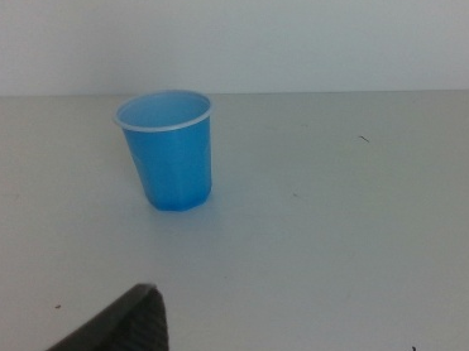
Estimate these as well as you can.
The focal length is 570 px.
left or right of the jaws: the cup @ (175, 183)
I'm going with left.
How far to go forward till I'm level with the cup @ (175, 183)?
11.7 in along the approach axis.
